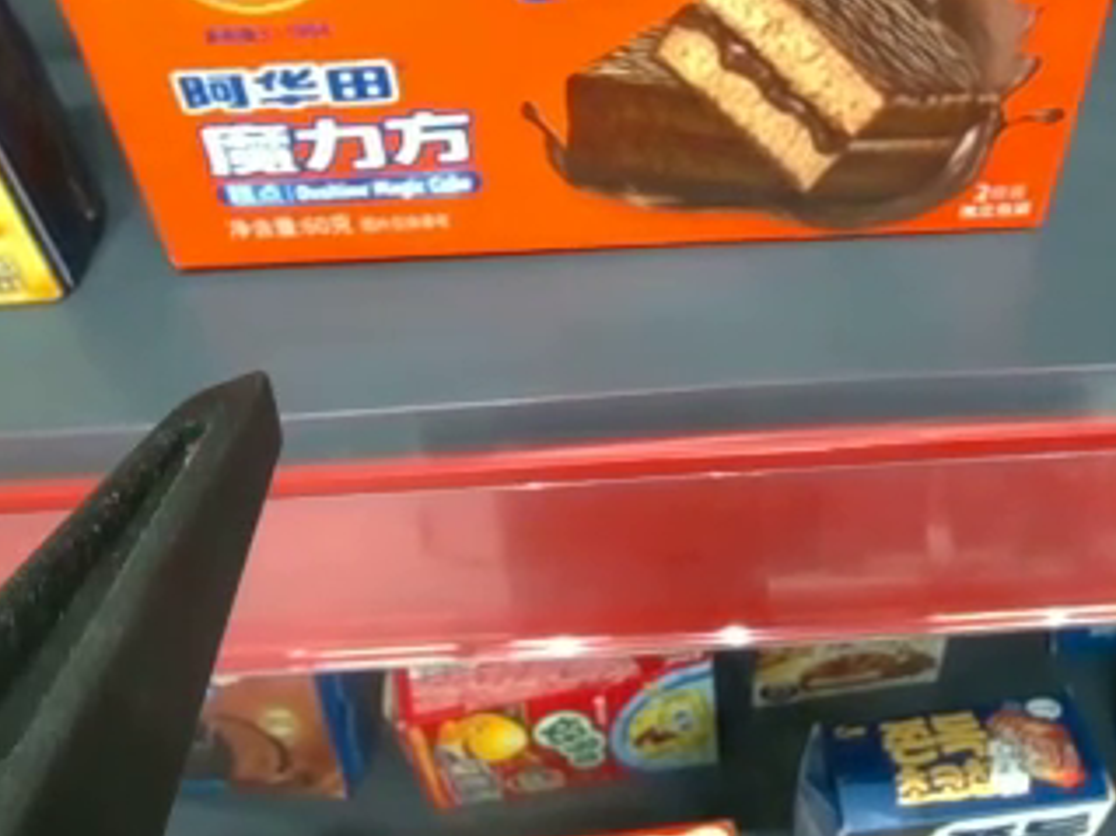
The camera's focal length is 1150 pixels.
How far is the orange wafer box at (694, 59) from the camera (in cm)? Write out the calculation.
Real size ~ 17.5 cm
Opposite edges: (89, 59), (1093, 59)
Size in the image = 1093 - 89 = 1004 px
Distance = focal length * real size / size in the image = 1150 * 17.5 / 1004 = 20.0 cm
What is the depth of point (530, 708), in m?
0.53
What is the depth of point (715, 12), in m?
0.20
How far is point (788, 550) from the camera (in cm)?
20.9
